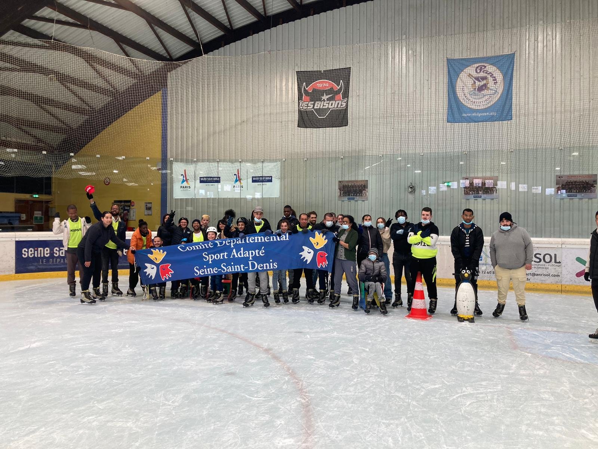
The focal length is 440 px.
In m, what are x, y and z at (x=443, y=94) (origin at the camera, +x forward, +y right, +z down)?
(10.92, 3.60, -3.22)

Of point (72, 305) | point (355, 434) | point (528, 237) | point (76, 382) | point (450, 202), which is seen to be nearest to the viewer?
point (355, 434)

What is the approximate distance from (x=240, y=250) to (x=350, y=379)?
3884 mm

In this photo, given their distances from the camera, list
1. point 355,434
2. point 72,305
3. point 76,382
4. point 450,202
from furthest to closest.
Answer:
point 450,202, point 72,305, point 76,382, point 355,434

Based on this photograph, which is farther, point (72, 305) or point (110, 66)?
point (110, 66)

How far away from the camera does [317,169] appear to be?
1146 cm

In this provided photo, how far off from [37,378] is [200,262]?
3738mm

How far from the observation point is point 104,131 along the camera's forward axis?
12.6 metres

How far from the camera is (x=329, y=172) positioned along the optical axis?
1137 centimetres

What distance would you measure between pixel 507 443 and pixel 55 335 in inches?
185

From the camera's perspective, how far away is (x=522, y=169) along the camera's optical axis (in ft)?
33.4

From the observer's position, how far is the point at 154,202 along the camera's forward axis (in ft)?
40.5

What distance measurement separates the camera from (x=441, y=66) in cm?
1106

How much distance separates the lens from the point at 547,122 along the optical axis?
10.3 m

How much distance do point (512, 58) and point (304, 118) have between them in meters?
5.22

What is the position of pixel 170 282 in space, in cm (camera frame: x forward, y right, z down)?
(890, -261, 117)

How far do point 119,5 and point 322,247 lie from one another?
336 inches

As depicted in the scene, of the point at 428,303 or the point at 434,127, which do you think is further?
the point at 434,127

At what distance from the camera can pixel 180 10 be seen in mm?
12305

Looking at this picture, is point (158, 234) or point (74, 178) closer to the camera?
point (158, 234)

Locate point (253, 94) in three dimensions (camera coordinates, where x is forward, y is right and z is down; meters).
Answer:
(12.48, -1.30, -3.70)

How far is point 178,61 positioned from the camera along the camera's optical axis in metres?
12.3

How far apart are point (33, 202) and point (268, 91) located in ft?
22.1
